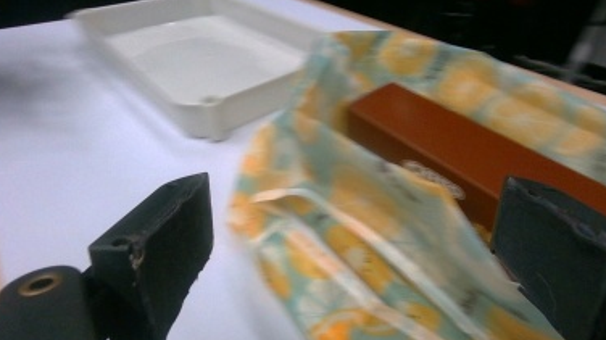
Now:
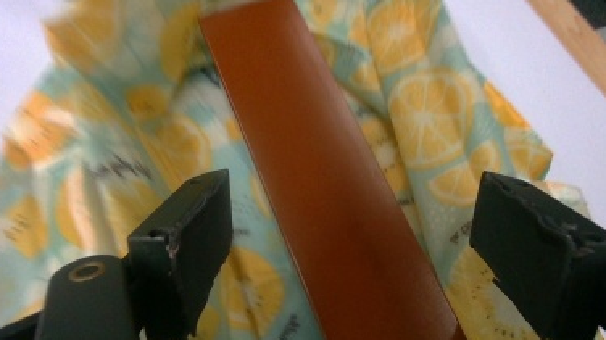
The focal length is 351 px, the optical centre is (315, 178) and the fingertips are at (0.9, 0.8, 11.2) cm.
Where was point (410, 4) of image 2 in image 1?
[467, 70]
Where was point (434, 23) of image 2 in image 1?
[492, 70]
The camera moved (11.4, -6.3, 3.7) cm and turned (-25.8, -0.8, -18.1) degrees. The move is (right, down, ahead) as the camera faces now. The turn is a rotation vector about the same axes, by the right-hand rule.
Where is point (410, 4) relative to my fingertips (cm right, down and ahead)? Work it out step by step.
Same point in image 1: (467, 70)
Lens distortion: small
Without the rotation = (467, 70) rotated by (25.8, 0.8, 18.1) degrees = (574, -68)
Disparity in x = 574 - 410 = 164 px
Pixels from centre = 574 - 315 = 259 px
Depth = (focal length × move right - pixels from centre × move ahead) / disparity = (351 × 11.4 - 259 × 3.7) / 164 = (4001.4 - 958.3) / 164 = 3043.1 / 164 = 18.6 cm
Right of the camera = (x - centre x) × depth / focal length = (410 - 315) × 18.6 / 351 = 5.0 cm
Down from the camera = (y - centre y) × depth / focal length = (4 - 178) × 18.6 / 351 = -9.2 cm
From the fingertips = (right, down, depth) - fingertips = (5.0, -9.2, 18.6) - (0.9, 0.8, 11.2) = (4.1, -10.0, 7.4) cm
Is that point where the fingertips would close? no
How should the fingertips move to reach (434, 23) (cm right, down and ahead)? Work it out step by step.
Same point in image 1: (492, 70)
Lens distortion: small
Without the rotation = (492, 70) rotated by (25.8, 0.8, 18.1) degrees = (603, -58)
Disparity in x = 603 - 434 = 169 px
Pixels from centre = 603 - 315 = 288 px
Depth = (focal length × move right - pixels from centre × move ahead) / disparity = (351 × 11.4 - 288 × 3.7) / 169 = (4001.4 - 1065.6) / 169 = 2935.8 / 169 = 17.4 cm
Right of the camera = (x - centre x) × depth / focal length = (434 - 315) × 17.4 / 351 = 5.9 cm
Down from the camera = (y - centre y) × depth / focal length = (23 - 178) × 17.4 / 351 = -7.7 cm
From the fingertips = (right, down, depth) - fingertips = (5.9, -7.7, 17.4) - (0.9, 0.8, 11.2) = (5.0, -8.5, 6.2) cm
Is that point where the fingertips would close? no
